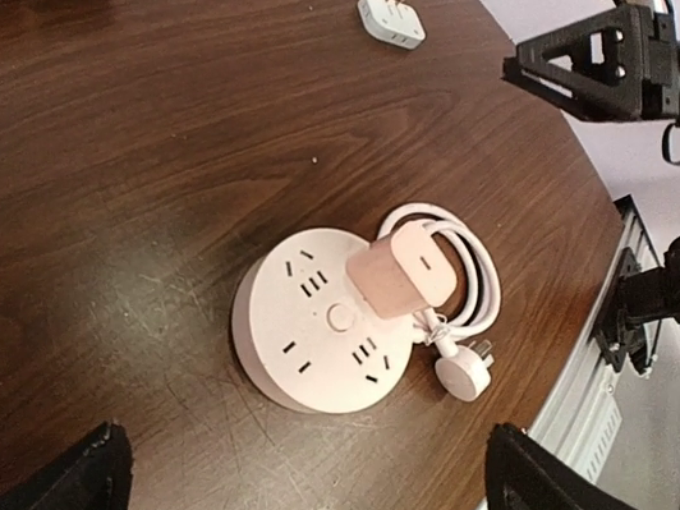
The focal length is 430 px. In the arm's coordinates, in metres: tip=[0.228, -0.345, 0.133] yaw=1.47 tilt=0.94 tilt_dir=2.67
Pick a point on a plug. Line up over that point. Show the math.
Plug: pixel (414, 272)
Going straight down, the gripper lands at: (195, 428)
Error right in the picture ≈ 0.083 m
Error up in the picture ≈ 0.075 m
Picture right, in the arm's axes = (cos(yaw), sin(yaw)) = (cos(1.47), sin(1.47)) = (0.101, 0.995)
Picture up, in the arm's axes = (-sin(yaw), cos(yaw)) = (-0.995, 0.101)
Move = error right × picture right + error up × picture up = 0.083 × (0.101, 0.995) + 0.075 × (-0.995, 0.101) = (-0.066, 0.090) m
Target = tip + move = (0.228, -0.345) + (-0.066, 0.090) = (0.162, -0.255) m
Distance to move = √((-0.066)² + 0.090²) = 0.112 m
Already lined up (within 0.02 m)? 0.112 ≥ 0.02, so no
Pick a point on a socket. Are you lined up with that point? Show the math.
Socket: pixel (312, 320)
Going straight down, the gripper lands at: (195, 428)
Error right in the picture ≈ 0.049 m
Error up in the picture ≈ 0.057 m
Picture right, in the arm's axes = (cos(yaw), sin(yaw)) = (cos(1.47), sin(1.47)) = (0.101, 0.995)
Picture up, in the arm's axes = (-sin(yaw), cos(yaw)) = (-0.995, 0.101)
Move = error right × picture right + error up × picture up = 0.049 × (0.101, 0.995) + 0.057 × (-0.995, 0.101) = (-0.052, 0.055) m
Target = tip + move = (0.228, -0.345) + (-0.052, 0.055) = (0.176, -0.290) m
Distance to move = √((-0.052)² + 0.055²) = 0.076 m
Lined up (within 0.02 m)? 0.076 ≥ 0.02, so no
